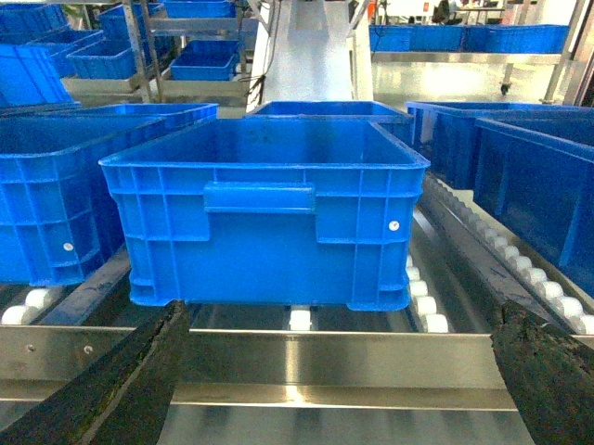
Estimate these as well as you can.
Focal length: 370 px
Looking down the gripper's axis, the fingertips are behind the crate at (256, 210) by 23.2 cm.
The left/right gap between the gripper fingers and the crate at (256, 210) measures 5.6 cm left.
